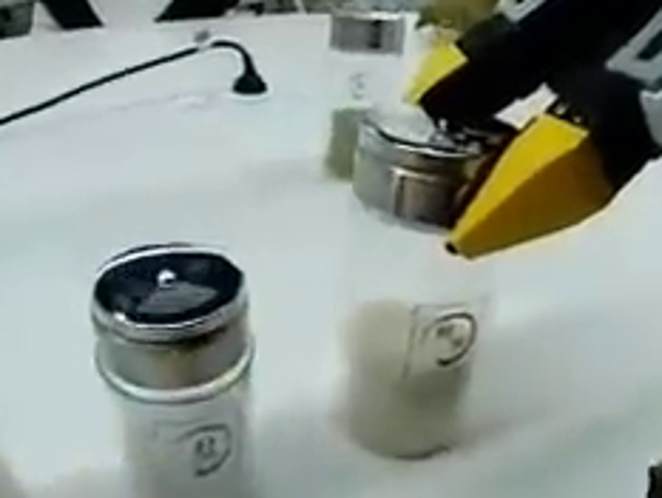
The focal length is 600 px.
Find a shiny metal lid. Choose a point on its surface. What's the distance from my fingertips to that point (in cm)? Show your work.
Where the fingertips would meet: pixel (314, 445), depth: about 12.4 cm
Shiny metal lid: pixel (359, 32), depth: about 41.5 cm
Ahead = object depth - fingertip depth = 41.5 - 12.4 = 29.1 cm
Right of the fingertips: about 2.6 cm
Down from the fingertips: about -18.0 cm
Total distance = sqrt(ahead^2 + right^2 + down^2) = sqrt(29.1^2 + 2.6^2 + (-18.0)^2) = 34.3 cm
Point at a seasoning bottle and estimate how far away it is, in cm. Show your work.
Location: (416, 303)
Edges: (348, 279), (487, 289)
Span in pixels = sqrt((487 - 348)^2 + (289 - 279)^2) = 139 px
Physical span: about 4.6 cm
Depth = focal length * physical span / span in pixels = 600 * 4.6 / 139 = 19.9 cm
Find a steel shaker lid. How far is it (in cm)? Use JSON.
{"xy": [171, 291], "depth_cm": 15.5}
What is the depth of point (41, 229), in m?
0.358
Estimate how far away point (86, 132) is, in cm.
53.0
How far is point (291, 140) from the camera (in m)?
0.535
